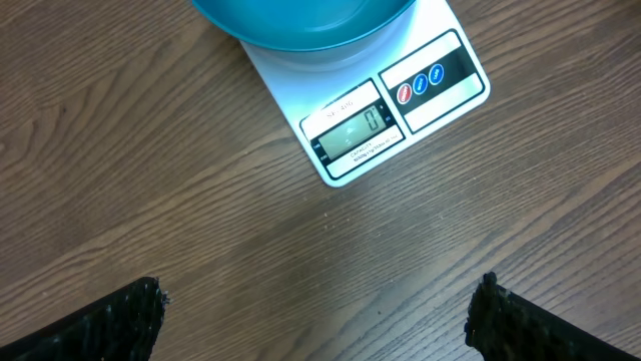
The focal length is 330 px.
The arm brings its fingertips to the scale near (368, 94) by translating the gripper 3.7 centimeters right, 2.1 centimeters up and 18.8 centimeters forward.
